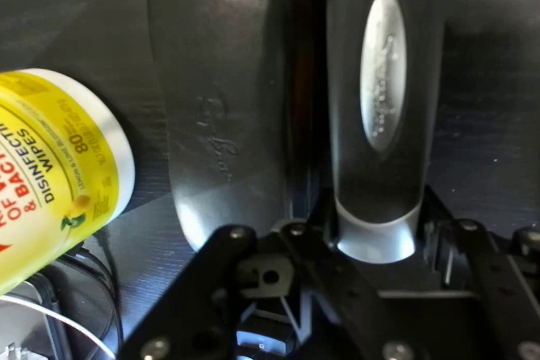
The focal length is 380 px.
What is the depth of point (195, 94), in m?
0.163
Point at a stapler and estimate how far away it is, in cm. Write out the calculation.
Pixel: (381, 126)
Edges: (330, 124), (433, 124)
Span in pixels = 433 - 330 = 103 px
Physical span ≈ 3.5 cm
Depth = focal length · physical span / span in pixels = 380 · 3.5 / 103 = 12.9 cm
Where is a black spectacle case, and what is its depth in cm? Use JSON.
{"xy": [225, 115], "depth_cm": 16.3}
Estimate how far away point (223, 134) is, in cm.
16.6
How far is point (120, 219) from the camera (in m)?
0.267
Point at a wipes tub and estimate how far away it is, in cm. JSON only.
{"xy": [47, 177], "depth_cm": 18.1}
